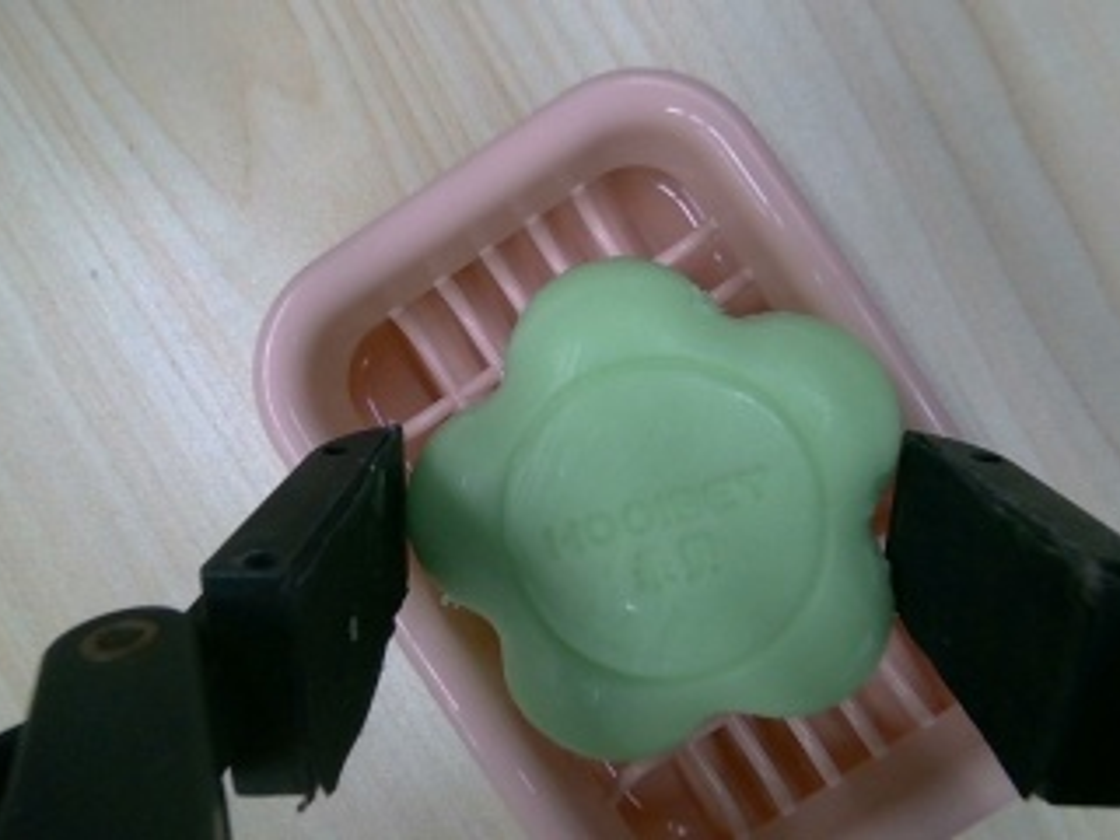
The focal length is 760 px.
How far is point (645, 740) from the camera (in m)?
0.090
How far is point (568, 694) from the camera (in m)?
0.094
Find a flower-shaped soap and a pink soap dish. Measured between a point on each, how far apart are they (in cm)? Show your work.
Flower-shaped soap: pixel (642, 498), depth: about 7.6 cm
Pink soap dish: pixel (631, 173), depth: about 11.7 cm
Gap across the image: about 4.6 cm
Depth gap = 11.7 - 7.6 = 4.1 cm
Straight-line distance = sqrt(gap across the image^2 + depth gap^2) = sqrt(4.6^2 + 4.1^2) = 6.2 cm
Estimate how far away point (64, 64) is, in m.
0.146
